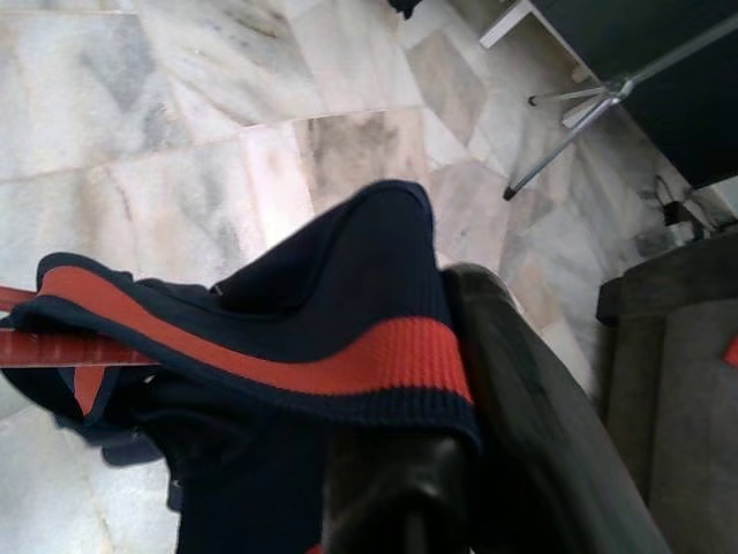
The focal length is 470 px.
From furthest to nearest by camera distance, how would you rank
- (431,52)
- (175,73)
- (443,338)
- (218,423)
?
(431,52) → (175,73) → (218,423) → (443,338)

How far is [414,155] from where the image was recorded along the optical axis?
1169 mm

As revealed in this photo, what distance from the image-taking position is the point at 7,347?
11.4cm

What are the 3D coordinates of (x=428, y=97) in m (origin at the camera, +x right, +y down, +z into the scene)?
(0.156, -0.471, 1.247)

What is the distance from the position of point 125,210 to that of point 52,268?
2.398 ft

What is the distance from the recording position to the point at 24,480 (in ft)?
2.147

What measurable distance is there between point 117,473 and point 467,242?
89.1 cm

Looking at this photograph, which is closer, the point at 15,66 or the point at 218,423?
the point at 218,423

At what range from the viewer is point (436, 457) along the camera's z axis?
67 millimetres

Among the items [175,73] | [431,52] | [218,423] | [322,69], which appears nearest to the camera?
[218,423]

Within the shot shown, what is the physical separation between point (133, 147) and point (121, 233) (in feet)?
0.531

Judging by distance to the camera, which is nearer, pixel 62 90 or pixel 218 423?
pixel 218 423

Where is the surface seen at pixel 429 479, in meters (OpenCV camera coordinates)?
(0.008, 0.029, 0.065)

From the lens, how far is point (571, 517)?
6.2cm

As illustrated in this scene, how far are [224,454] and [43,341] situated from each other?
0.328 feet

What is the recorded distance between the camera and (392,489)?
0.213 ft

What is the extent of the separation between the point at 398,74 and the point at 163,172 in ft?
2.193

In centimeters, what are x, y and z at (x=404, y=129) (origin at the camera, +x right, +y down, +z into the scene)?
(8.6, -36.0, 116.9)

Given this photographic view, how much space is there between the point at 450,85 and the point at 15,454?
124.8 centimetres

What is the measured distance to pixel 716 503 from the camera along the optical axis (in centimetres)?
88.1

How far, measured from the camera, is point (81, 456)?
693mm

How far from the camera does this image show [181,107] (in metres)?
0.881

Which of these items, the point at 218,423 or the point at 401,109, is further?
the point at 401,109
